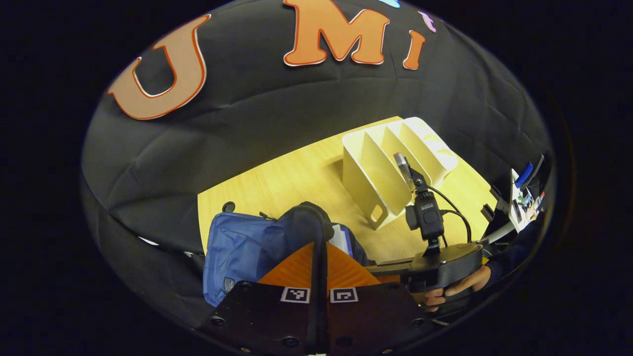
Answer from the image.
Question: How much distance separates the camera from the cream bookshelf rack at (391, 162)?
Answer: roughly 0.37 meters

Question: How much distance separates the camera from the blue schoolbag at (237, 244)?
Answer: roughly 0.30 meters

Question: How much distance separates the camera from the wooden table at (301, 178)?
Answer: roughly 0.56 meters

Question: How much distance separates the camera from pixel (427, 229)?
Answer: roughly 0.17 meters

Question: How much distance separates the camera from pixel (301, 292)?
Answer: roughly 0.06 meters

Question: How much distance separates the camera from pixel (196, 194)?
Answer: roughly 0.52 meters

